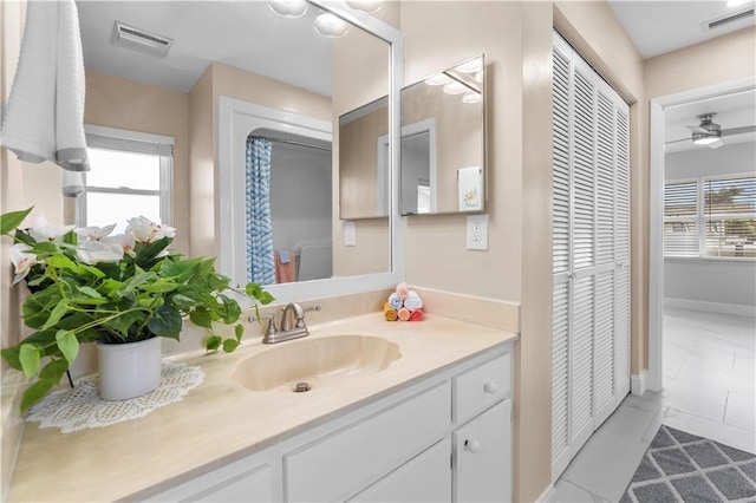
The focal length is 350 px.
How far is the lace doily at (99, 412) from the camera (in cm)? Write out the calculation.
Endpoints: (26, 415), (201, 383)
Real size ≈ 38.0 cm
Apparent size = √((201 − 26)² + (415 − 383)²) = 178 px
Depth = focal length × real size / apparent size = 350 × 38.0 / 178 = 74.7 cm
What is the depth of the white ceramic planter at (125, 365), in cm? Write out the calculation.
Endpoints: (98, 369), (161, 369)
Real size ≈ 13.9 cm
Apparent size = 161 − 98 = 63 px
Depth = focal length × real size / apparent size = 350 × 13.9 / 63 = 77.2 cm
